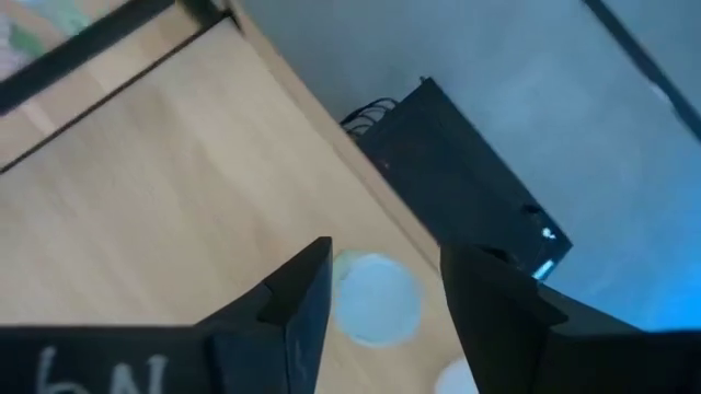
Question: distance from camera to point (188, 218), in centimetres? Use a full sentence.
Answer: The camera is separated from point (188, 218) by 16.2 centimetres.

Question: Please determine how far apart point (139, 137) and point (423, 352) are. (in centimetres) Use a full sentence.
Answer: Point (423, 352) lies at a distance from point (139, 137) of about 16.6 centimetres.

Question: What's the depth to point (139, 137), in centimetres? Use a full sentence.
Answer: The estimated depth of point (139, 137) from the camera is 16.3 centimetres.

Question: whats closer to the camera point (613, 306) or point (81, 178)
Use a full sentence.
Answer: Comparing point (613, 306) and point (81, 178), the smaller distance from the camera belongs to point (81, 178).

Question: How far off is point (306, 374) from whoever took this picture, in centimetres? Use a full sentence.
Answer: The distance between the lens and point (306, 374) is 8.3 centimetres.

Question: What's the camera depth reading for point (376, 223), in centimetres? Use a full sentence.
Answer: Relative to the camera, point (376, 223) sits at a depth of 17.0 centimetres.

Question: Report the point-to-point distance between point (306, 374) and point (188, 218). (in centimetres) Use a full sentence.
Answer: distance from point (306, 374) to point (188, 218) is roughly 10.5 centimetres

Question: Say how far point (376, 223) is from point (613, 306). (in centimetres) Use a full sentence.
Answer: The segment joining point (376, 223) and point (613, 306) has a length of 148.2 centimetres.

